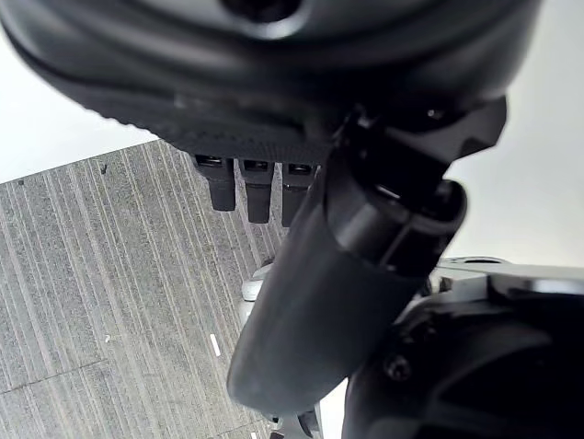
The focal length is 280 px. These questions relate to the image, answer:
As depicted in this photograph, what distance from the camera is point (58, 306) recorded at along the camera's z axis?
59.1 cm

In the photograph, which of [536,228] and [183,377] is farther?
[183,377]

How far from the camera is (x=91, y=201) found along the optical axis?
607 mm

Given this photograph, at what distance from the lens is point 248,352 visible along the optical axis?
76 millimetres

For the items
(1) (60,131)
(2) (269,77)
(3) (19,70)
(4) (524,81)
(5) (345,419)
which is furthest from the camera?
(1) (60,131)

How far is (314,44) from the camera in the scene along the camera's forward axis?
44mm

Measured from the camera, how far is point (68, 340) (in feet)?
1.931

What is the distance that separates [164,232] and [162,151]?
17.4 centimetres

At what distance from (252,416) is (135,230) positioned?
0.477 m

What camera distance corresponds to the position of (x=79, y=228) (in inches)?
23.73

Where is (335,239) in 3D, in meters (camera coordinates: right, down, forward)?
(0.008, 0.004, 0.051)

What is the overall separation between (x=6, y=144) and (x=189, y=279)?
15.54 inches

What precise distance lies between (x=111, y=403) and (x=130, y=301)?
0.713 feet

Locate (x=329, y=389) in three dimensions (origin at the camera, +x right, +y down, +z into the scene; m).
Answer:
(0.010, 0.045, 0.072)

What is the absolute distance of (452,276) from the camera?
8.1 centimetres

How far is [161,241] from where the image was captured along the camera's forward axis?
61.0cm

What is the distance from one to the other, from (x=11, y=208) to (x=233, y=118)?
2.577 feet

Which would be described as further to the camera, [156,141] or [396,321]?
[156,141]

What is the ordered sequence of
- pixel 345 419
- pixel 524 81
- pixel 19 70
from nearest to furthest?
pixel 345 419, pixel 524 81, pixel 19 70

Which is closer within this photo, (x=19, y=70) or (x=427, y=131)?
(x=427, y=131)

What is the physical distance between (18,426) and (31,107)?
0.641 metres

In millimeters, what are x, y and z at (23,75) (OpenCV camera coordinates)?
(-362, -195, 394)

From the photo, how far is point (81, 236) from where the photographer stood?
23.70 inches
